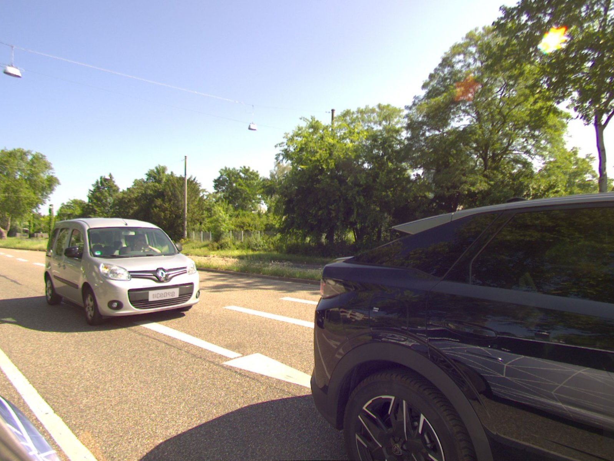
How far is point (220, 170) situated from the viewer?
64332 millimetres

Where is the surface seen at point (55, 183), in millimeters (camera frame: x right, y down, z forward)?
(-52108, -9442, 81085)

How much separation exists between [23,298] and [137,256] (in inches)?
179

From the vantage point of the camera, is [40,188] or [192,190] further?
[40,188]

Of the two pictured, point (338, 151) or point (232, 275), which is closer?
point (232, 275)

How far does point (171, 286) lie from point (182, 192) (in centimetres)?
4624

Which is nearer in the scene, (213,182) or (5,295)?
(5,295)

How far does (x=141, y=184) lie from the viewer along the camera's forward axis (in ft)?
195

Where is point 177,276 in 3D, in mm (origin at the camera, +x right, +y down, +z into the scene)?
(-2275, 786, 6794)

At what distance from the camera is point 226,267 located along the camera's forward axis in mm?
14436

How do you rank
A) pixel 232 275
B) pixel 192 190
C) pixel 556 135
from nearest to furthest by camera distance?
pixel 232 275 → pixel 556 135 → pixel 192 190

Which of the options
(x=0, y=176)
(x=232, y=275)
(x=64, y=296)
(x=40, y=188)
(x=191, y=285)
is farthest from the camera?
(x=40, y=188)

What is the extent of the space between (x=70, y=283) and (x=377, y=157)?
18.4m

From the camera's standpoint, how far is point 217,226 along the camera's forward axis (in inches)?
1647

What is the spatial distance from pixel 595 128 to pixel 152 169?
181 ft

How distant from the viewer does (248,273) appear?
13294 millimetres

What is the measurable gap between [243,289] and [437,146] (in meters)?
12.0

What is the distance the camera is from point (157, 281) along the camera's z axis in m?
6.47

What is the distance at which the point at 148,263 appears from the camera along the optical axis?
6.66 meters

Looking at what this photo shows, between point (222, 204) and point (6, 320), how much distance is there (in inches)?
1957

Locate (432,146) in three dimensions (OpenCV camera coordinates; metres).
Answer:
(5.89, -3.82, 17.72)

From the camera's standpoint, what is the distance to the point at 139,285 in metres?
6.18

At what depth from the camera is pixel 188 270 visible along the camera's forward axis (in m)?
7.25
